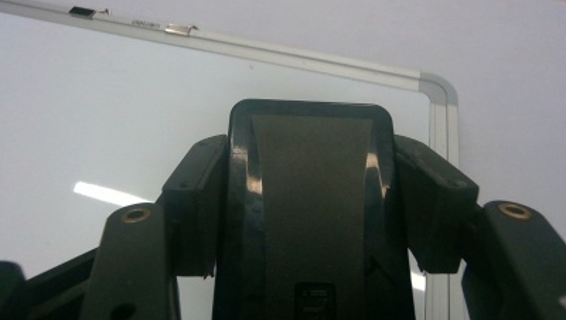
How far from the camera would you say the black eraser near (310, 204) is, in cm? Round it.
roughly 8 centimeters
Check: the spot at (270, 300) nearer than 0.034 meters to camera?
no
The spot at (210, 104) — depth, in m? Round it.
roughly 0.20 meters
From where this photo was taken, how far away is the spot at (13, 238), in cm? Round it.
roughly 16 centimeters
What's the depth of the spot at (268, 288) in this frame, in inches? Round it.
roughly 3 inches
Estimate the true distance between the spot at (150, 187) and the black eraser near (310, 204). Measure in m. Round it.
roughly 0.12 meters
